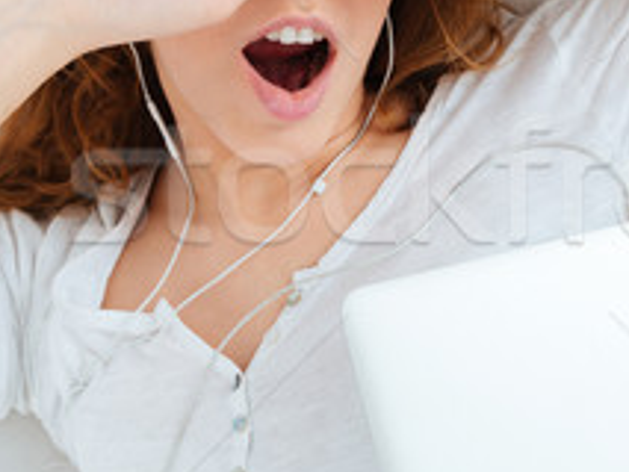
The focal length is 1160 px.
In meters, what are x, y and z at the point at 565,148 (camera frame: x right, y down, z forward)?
(0.18, -0.06, 0.83)

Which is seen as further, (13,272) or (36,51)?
(13,272)

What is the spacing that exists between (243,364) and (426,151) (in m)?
0.20

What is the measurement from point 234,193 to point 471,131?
18 cm

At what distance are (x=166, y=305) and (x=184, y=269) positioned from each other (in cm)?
5

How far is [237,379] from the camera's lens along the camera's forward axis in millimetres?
820

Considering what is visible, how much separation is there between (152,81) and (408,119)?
24cm

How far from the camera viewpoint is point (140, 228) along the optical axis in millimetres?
952

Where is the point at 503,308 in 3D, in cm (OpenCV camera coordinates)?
(11, 4, 65)

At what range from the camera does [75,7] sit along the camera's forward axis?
2.31 ft

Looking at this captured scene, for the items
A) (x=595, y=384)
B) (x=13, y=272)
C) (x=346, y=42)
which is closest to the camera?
(x=595, y=384)

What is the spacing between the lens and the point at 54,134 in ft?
3.37

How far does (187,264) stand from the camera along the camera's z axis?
0.90 m

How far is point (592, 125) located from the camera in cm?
83

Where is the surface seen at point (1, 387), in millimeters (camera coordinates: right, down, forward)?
(-235, 115, 937)

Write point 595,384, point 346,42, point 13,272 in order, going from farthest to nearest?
point 13,272 > point 346,42 > point 595,384

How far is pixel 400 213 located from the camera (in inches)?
33.5

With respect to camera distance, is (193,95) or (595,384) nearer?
(595,384)

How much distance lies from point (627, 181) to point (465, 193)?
0.12 metres

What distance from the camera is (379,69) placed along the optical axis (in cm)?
96

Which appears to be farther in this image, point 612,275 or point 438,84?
point 438,84

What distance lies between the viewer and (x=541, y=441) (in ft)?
2.08

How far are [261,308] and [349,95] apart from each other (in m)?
0.17
